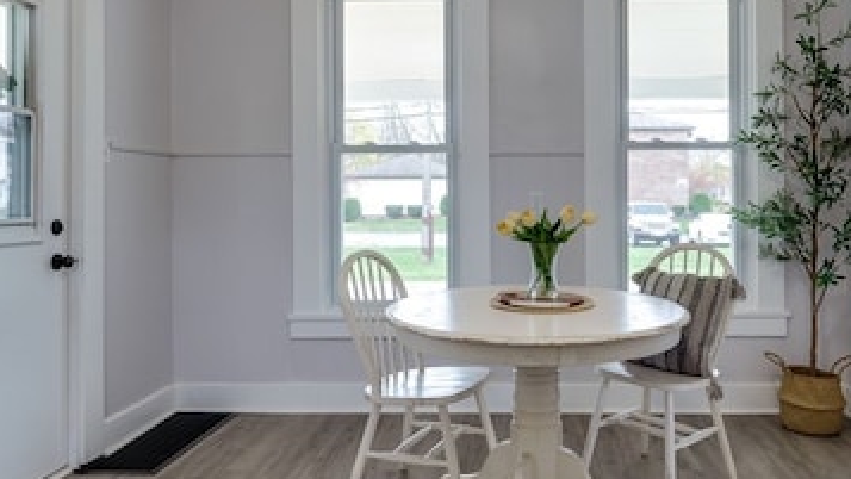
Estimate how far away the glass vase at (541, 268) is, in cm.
244.7
